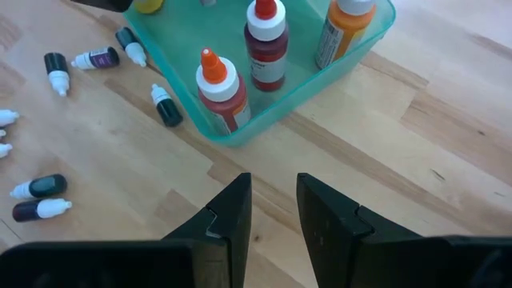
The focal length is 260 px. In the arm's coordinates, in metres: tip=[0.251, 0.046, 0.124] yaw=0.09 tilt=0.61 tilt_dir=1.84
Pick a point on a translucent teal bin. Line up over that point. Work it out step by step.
Translucent teal bin: at (189, 26)
Spot straight below the gripper: (284, 197)
Gap right in the image ≈ -0.104 m
Gap up in the image ≈ 0.188 m
Image right, in the arm's axes = (cos(yaw), sin(yaw)) = (cos(0.09), sin(0.09)) = (0.996, 0.090)
Image up, in the arm's axes = (-sin(yaw), cos(yaw)) = (-0.090, 0.996)
Move = gap right * image right + gap up * image up = -0.104 * (0.996, 0.090) + 0.188 * (-0.090, 0.996) = (-0.121, 0.178) m
Goal = tip + move = (0.251, 0.046) + (-0.121, 0.178) = (0.130, 0.224) m
Length of the move = sqrt((-0.121)^2 + 0.178^2) = 0.215 m
Lined up to begin with (within 0.02 m)? 0.215 >= 0.02, so no
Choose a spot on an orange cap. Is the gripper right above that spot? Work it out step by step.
Orange cap: at (214, 67)
Spot straight below the gripper: (284, 197)
Gap right in the image ≈ -0.040 m
Gap up in the image ≈ 0.073 m
Image right, in the arm's axes = (cos(yaw), sin(yaw)) = (cos(0.09), sin(0.09)) = (0.996, 0.090)
Image up, in the arm's axes = (-sin(yaw), cos(yaw)) = (-0.090, 0.996)
Move = gap right * image right + gap up * image up = -0.040 * (0.996, 0.090) + 0.073 * (-0.090, 0.996) = (-0.046, 0.069) m
Goal = tip + move = (0.251, 0.046) + (-0.046, 0.069) = (0.205, 0.115) m
Length of the move = sqrt((-0.046)^2 + 0.069^2) = 0.083 m
Lined up (within 0.02 m)? 0.083 >= 0.02, so no
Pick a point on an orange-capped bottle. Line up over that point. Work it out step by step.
Orange-capped bottle: at (350, 13)
Spot straight below the gripper: (284, 197)
Gap right in the image ≈ 0.053 m
Gap up in the image ≈ 0.131 m
Image right, in the arm's axes = (cos(yaw), sin(yaw)) = (cos(0.09), sin(0.09)) = (0.996, 0.090)
Image up, in the arm's axes = (-sin(yaw), cos(yaw)) = (-0.090, 0.996)
Move = gap right * image right + gap up * image up = 0.053 * (0.996, 0.090) + 0.131 * (-0.090, 0.996) = (0.041, 0.135) m
Goal = tip + move = (0.251, 0.046) + (0.041, 0.135) = (0.292, 0.181) m
Length of the move = sqrt(0.041^2 + 0.135^2) = 0.141 m
Lined up to begin with (within 0.02 m)? 0.141 >= 0.02, so no
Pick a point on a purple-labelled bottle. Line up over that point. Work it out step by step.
Purple-labelled bottle: at (102, 58)
Spot straight below the gripper: (284, 197)
Gap right in the image ≈ -0.188 m
Gap up in the image ≈ 0.141 m
Image right, in the arm's axes = (cos(yaw), sin(yaw)) = (cos(0.09), sin(0.09)) = (0.996, 0.090)
Image up, in the arm's axes = (-sin(yaw), cos(yaw)) = (-0.090, 0.996)
Move = gap right * image right + gap up * image up = -0.188 * (0.996, 0.090) + 0.141 * (-0.090, 0.996) = (-0.200, 0.124) m
Goal = tip + move = (0.251, 0.046) + (-0.200, 0.124) = (0.051, 0.170) m
Length of the move = sqrt((-0.200)^2 + 0.124^2) = 0.235 m
Lined up to begin with (within 0.02 m)? 0.235 >= 0.02, so no
